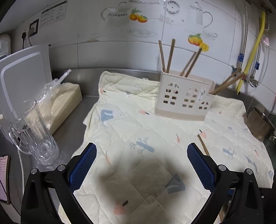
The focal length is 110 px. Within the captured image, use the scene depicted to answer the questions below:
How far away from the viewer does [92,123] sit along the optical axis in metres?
0.29

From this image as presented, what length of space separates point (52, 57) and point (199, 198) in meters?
0.70

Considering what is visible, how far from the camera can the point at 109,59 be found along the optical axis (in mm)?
391

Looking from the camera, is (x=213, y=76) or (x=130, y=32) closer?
(x=130, y=32)

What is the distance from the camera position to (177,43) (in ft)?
1.13

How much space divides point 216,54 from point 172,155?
0.44 meters

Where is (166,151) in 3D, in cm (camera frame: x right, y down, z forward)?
(6.7, 9.3, 25.1)

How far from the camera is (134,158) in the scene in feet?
0.75

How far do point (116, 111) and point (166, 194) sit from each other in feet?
0.89

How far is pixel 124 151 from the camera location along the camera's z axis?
241 millimetres

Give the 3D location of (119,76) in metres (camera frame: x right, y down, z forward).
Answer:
(-0.065, -0.126, 0.380)

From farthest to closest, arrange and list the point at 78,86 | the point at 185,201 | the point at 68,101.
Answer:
the point at 78,86, the point at 68,101, the point at 185,201

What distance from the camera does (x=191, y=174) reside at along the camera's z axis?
0.20 metres

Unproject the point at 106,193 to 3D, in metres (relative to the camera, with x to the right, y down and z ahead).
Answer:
(-0.057, 0.145, 0.157)

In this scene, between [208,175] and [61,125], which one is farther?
[61,125]

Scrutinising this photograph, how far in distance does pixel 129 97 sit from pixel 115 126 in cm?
14.4

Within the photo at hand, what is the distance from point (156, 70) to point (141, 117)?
0.651ft

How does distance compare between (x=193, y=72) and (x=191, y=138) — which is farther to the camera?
(x=193, y=72)

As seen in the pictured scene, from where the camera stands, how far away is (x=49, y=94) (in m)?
0.27

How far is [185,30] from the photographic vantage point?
309 mm

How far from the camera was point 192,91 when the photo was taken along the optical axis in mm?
299

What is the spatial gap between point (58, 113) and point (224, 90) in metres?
0.66

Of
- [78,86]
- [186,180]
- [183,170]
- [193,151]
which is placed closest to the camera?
[193,151]
